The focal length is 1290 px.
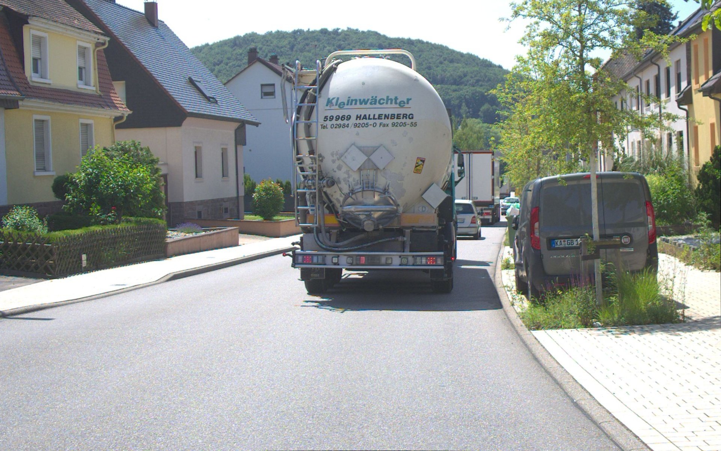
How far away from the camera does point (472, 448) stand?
8.26 meters

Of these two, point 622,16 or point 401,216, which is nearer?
point 622,16

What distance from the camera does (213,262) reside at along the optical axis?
103ft

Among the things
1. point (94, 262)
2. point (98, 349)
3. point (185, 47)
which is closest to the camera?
point (98, 349)

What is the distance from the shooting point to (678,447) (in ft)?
26.2

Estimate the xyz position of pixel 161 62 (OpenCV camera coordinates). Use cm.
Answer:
(-792, -633, 5175)

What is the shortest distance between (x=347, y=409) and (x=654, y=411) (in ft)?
7.40

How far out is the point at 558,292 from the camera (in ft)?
51.9

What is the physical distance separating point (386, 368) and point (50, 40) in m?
27.4

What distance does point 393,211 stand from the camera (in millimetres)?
18704

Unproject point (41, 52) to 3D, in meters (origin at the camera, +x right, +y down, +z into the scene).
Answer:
(-8.89, -4.68, 36.08)

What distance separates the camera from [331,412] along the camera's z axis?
9631mm

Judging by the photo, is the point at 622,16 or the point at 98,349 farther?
the point at 622,16

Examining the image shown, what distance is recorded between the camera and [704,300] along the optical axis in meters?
18.1

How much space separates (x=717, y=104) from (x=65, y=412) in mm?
37346

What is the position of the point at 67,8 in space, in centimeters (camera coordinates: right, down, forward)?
(-926, -672, 4101)

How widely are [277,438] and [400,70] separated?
37.7 feet

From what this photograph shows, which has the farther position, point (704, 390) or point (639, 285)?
point (639, 285)

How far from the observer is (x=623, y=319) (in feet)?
50.2

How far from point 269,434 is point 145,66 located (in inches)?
1712

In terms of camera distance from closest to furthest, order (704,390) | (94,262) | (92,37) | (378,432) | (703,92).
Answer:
(378,432) → (704,390) → (94,262) → (92,37) → (703,92)

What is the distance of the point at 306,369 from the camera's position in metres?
12.1

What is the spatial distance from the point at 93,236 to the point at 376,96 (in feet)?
34.2
